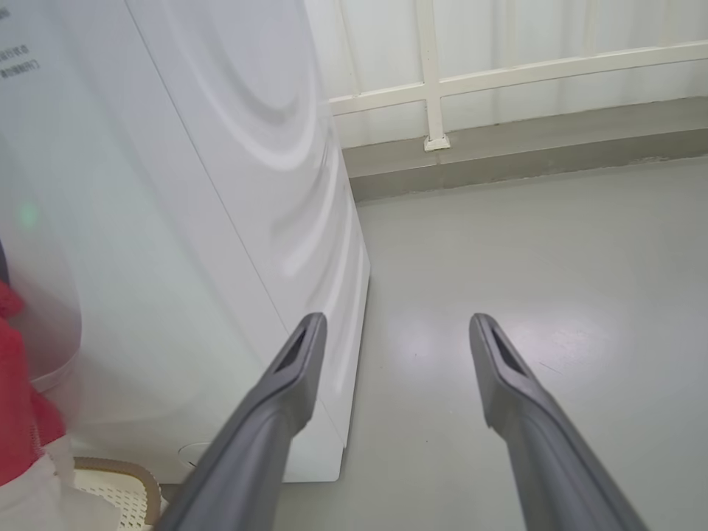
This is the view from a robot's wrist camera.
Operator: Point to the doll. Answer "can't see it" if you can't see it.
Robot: can't see it
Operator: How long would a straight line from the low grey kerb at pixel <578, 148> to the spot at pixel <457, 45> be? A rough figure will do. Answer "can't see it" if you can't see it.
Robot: 419 mm
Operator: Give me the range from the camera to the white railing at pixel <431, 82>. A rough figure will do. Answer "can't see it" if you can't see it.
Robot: 984 mm
